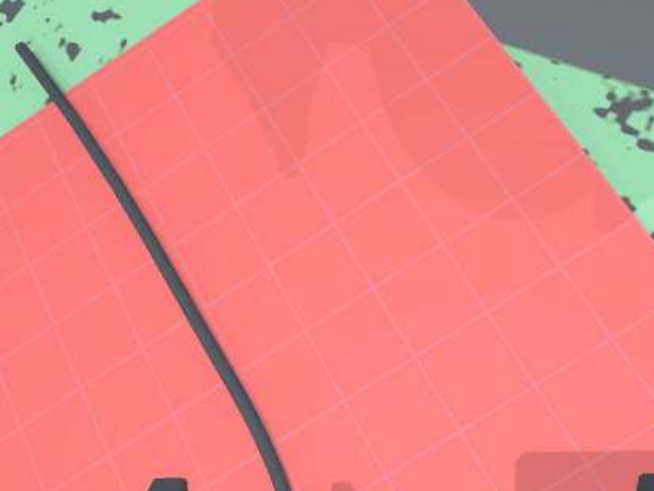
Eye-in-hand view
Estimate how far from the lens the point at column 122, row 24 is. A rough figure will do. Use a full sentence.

The camera is separated from the point at column 122, row 24 by 281 millimeters.

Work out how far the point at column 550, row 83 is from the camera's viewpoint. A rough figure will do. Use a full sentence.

In camera coordinates, the point at column 550, row 83 has a depth of 224 millimeters.

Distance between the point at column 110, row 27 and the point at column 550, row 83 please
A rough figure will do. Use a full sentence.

Taking depth into account, the point at column 110, row 27 and the point at column 550, row 83 are 175 millimeters apart.

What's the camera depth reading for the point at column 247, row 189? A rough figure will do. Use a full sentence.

In camera coordinates, the point at column 247, row 189 has a depth of 242 millimeters.

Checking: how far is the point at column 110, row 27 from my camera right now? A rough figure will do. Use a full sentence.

In camera coordinates, the point at column 110, row 27 has a depth of 283 millimeters.

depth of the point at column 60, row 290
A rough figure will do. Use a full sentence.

Relative to the camera, the point at column 60, row 290 sits at a depth of 252 millimeters.

